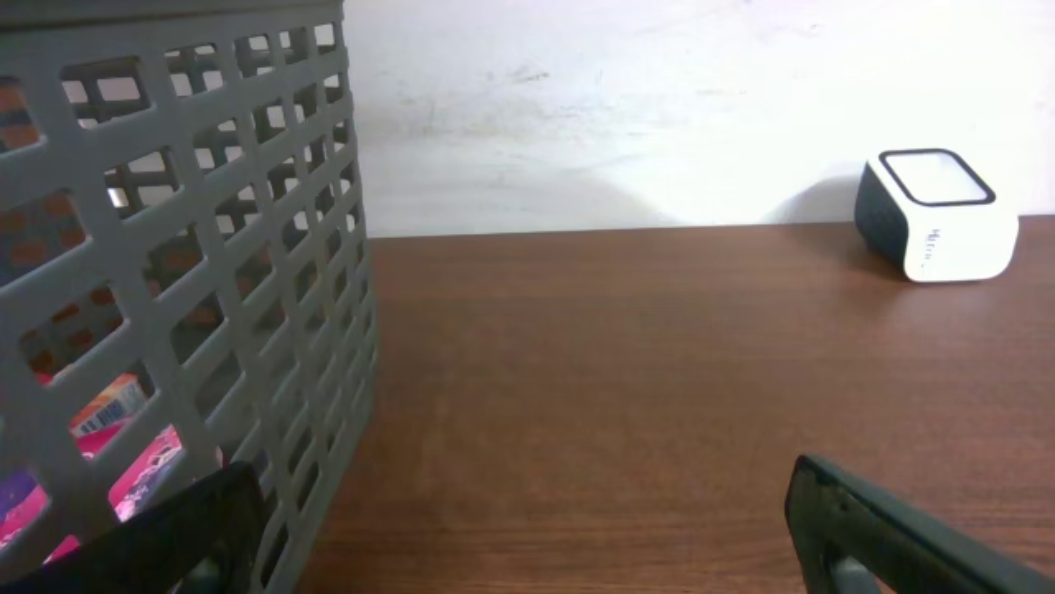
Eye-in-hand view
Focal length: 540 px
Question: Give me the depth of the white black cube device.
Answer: 450 mm

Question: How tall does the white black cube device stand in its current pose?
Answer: 84 mm

